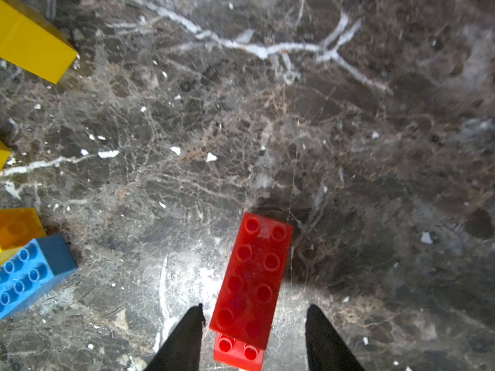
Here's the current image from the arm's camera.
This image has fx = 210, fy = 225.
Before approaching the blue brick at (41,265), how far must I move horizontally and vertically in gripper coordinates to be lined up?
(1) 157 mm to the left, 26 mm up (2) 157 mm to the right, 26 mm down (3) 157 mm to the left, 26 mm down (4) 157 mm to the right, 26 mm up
(3) 157 mm to the left, 26 mm down
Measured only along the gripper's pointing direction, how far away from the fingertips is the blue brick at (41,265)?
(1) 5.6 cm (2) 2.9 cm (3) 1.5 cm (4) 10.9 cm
(1) 5.6 cm
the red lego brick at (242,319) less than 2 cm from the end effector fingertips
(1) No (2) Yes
(2) Yes
